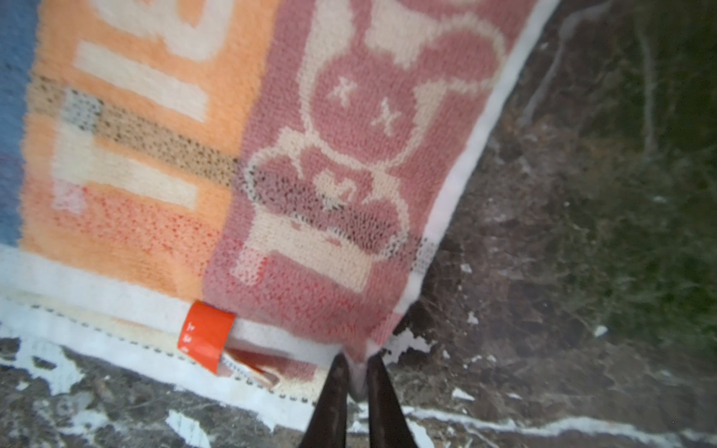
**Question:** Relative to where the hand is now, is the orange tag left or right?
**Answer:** Left, as far as I can tell.

